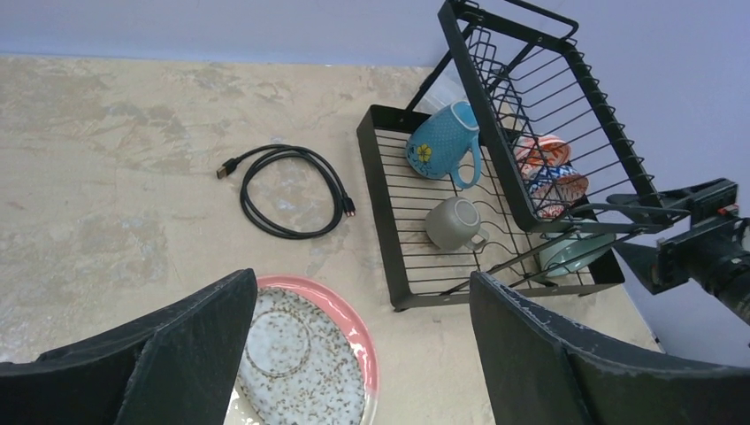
**With pixel x growing to the right, is the blue cup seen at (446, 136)'s x-coordinate larger or smaller than the gripper's in the camera image?**
Larger.

**If the blue cup were moved to the opposite side of the gripper, would it then be to the right of the gripper from the camera's view?**
No.

